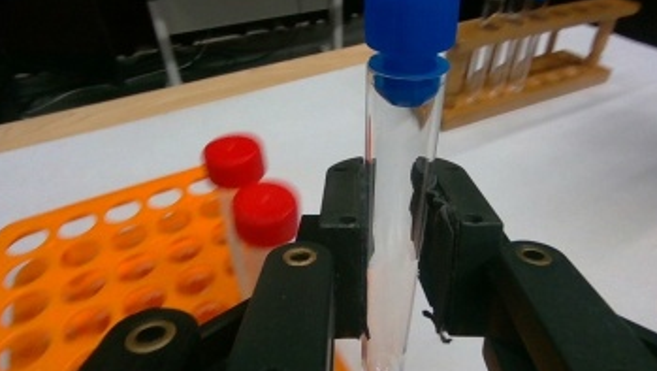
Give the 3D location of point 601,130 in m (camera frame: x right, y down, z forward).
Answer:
(0.259, -0.052, 0.370)

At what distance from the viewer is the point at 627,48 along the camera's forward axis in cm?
52.1

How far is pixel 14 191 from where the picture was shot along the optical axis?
324 millimetres

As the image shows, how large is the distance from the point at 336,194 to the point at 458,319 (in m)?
0.035

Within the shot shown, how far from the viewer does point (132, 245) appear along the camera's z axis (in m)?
0.213

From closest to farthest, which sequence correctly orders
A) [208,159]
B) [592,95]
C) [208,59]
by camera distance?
[208,159] < [592,95] < [208,59]

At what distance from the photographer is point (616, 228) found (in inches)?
10.80

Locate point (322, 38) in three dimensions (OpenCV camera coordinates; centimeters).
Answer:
(-2.7, -79.6, 221.1)

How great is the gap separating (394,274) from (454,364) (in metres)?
0.149

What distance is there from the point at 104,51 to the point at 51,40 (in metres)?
0.250

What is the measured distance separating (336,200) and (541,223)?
247mm

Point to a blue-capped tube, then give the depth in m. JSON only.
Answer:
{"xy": [403, 161], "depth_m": 0.071}

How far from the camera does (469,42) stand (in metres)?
0.324

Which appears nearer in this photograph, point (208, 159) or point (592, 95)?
point (208, 159)

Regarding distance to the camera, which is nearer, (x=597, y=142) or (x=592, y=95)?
(x=597, y=142)

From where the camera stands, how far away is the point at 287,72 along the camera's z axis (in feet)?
1.718

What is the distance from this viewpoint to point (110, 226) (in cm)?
22.4

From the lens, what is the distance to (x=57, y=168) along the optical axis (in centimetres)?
34.4
